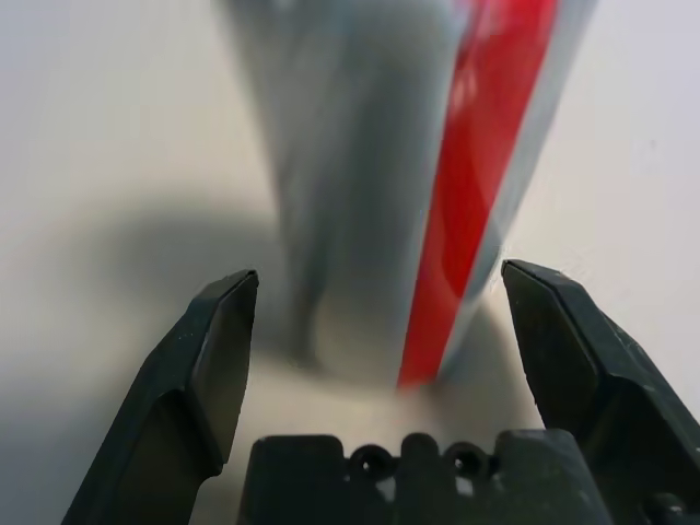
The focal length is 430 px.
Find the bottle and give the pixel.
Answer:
(438, 164)

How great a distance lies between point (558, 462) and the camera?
6.1 centimetres

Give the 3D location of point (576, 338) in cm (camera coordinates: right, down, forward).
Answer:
(4.4, 1.4, 8.3)

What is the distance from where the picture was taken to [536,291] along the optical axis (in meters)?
0.10

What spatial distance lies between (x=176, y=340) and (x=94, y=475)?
1.03 inches

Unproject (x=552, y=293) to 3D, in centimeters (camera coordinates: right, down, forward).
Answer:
(4.5, 0.6, 9.6)

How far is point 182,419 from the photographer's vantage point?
3.01 inches

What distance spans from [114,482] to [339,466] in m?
0.03

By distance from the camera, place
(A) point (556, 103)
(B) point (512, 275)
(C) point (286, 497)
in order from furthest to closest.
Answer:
1. (A) point (556, 103)
2. (B) point (512, 275)
3. (C) point (286, 497)

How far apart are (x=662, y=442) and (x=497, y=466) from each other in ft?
0.10

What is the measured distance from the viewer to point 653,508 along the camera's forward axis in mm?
60

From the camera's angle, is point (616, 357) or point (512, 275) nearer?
point (616, 357)

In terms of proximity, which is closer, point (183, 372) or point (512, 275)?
point (183, 372)

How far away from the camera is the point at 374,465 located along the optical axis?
0.06m

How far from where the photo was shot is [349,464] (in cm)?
6.2

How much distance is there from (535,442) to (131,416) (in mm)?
63

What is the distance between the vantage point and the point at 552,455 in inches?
2.44

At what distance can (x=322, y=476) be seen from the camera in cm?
6.1
